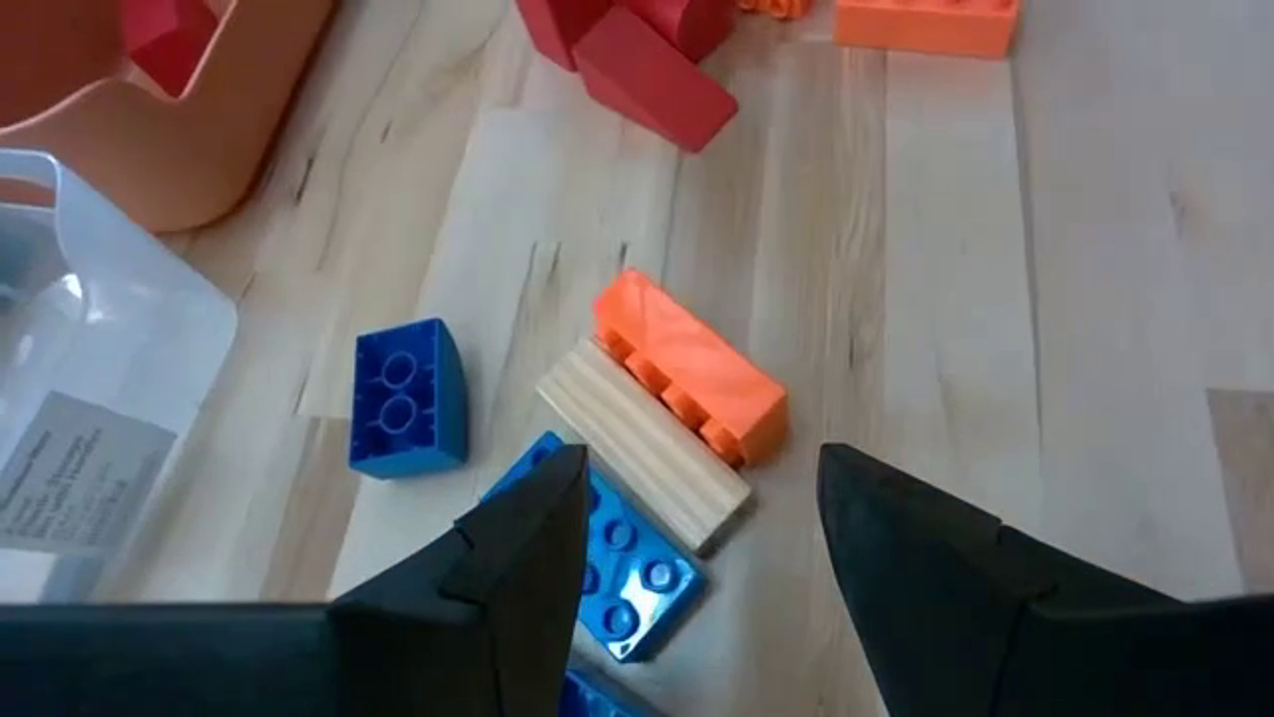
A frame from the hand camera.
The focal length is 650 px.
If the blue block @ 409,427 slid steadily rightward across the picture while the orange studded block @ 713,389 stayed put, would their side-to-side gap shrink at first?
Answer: yes
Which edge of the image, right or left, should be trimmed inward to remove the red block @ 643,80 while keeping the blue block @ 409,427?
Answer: right
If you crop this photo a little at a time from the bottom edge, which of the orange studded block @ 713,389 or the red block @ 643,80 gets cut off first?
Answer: the orange studded block
